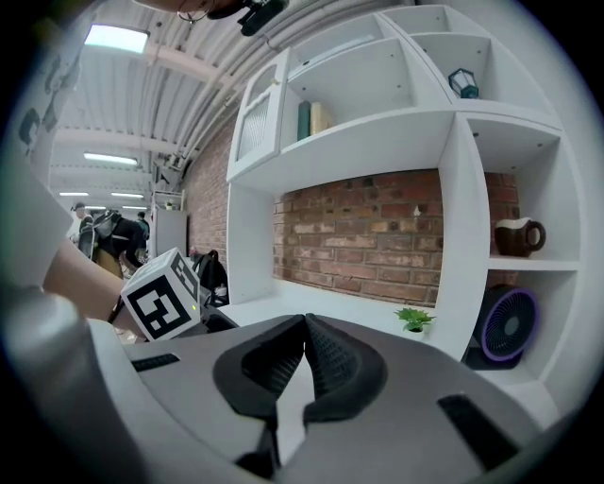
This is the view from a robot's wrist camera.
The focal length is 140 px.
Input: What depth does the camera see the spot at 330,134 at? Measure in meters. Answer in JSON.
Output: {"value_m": 0.273}
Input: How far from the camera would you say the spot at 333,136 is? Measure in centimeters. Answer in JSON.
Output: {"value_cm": 27.8}
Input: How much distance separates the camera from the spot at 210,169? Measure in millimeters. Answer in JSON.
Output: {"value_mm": 1612}
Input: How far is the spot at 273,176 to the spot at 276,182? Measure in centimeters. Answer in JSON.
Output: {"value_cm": 6.6}
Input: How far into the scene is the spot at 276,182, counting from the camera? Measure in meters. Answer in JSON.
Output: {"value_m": 0.571}
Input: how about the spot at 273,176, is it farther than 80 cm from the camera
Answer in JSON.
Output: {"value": false}
